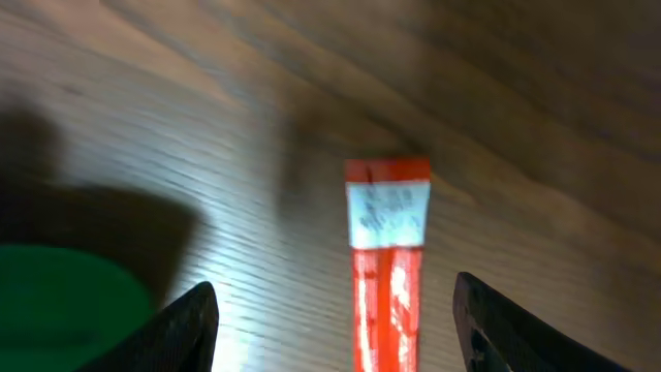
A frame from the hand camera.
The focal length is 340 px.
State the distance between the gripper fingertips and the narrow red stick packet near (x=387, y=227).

0.048 metres.

